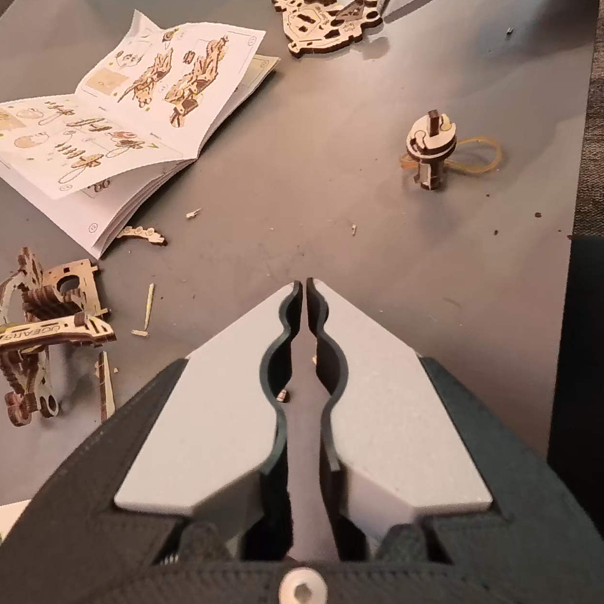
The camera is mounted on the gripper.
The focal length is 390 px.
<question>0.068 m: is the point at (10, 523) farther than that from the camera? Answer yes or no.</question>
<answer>Yes.</answer>
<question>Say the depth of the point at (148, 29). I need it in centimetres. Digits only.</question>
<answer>33.6</answer>
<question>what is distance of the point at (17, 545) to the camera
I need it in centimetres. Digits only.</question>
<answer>5.6</answer>
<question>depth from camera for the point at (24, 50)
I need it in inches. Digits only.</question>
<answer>15.9</answer>
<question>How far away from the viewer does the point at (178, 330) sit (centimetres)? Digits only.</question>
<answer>20.0</answer>
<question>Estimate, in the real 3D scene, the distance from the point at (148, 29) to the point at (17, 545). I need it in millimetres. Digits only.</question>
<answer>390</answer>
